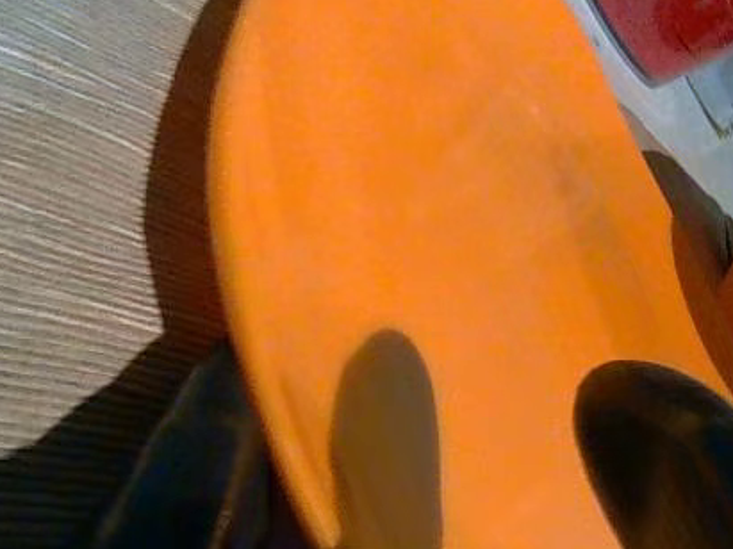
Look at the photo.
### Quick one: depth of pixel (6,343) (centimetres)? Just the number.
8.8

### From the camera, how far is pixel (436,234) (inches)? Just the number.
6.2

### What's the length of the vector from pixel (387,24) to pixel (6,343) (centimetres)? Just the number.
11.1

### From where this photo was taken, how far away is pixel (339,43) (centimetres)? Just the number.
14.7

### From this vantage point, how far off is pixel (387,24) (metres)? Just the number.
0.164

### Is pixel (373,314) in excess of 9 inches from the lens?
No

